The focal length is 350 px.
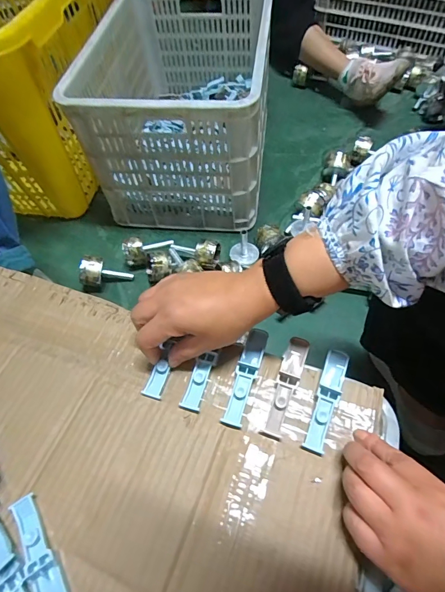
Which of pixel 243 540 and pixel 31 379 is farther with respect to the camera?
pixel 31 379

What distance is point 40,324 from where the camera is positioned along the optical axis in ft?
1.296

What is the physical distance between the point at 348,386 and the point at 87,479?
252 mm

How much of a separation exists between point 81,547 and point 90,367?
0.154m

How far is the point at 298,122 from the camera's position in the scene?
108.2cm

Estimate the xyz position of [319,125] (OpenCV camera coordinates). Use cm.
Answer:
(29.3, -50.8, 105.3)

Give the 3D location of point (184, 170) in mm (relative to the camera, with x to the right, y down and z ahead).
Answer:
(-77, -255, 724)

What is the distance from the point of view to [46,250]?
0.862 meters

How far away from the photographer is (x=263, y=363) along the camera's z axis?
0.357m

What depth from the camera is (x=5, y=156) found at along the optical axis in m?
0.737

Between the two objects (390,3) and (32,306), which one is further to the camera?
(390,3)

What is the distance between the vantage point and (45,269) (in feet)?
2.751

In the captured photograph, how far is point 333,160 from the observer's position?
0.868 metres

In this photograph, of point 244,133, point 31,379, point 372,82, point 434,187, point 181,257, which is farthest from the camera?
point 372,82

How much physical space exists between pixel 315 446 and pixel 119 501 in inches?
6.79

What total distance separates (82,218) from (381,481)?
865 mm

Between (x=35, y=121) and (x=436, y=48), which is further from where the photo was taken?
(x=436, y=48)

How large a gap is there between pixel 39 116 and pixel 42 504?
661 millimetres

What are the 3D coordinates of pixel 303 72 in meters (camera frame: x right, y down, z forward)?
(0.264, -0.721, 1.143)

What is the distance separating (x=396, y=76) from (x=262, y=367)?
90.8cm

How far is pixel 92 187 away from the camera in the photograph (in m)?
0.915

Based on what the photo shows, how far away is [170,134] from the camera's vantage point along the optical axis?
658 mm

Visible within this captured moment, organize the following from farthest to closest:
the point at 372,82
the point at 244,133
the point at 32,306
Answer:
the point at 372,82 > the point at 244,133 > the point at 32,306
